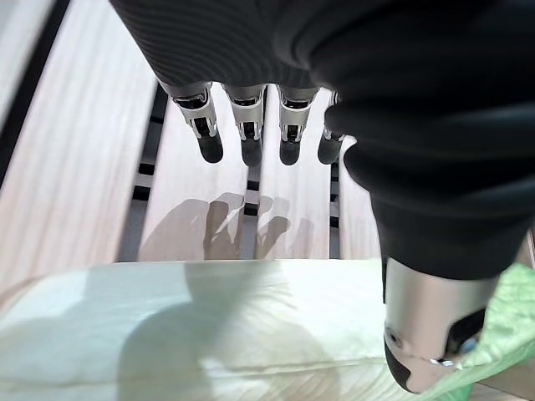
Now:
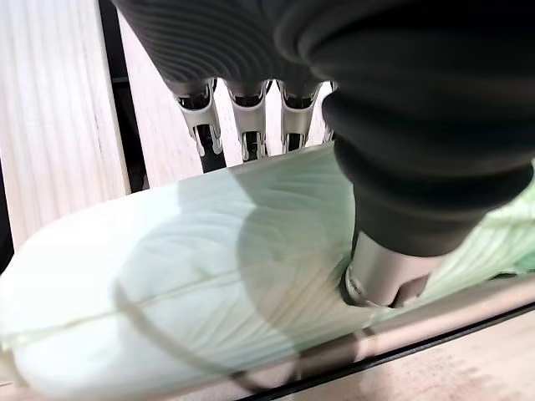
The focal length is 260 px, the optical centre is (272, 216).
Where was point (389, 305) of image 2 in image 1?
on the gripper
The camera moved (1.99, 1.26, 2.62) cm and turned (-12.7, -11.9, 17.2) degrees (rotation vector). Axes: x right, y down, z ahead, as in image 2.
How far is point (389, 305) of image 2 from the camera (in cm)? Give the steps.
Match in image 1: it moves with the camera, so can't triangulate
Estimated depth: about 8.4 cm
